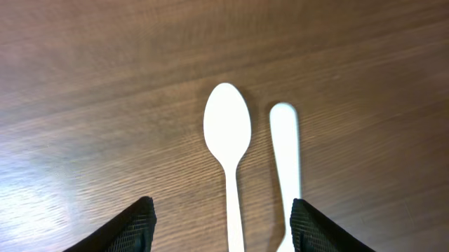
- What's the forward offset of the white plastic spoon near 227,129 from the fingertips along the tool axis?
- That'd be 9.0 centimetres.
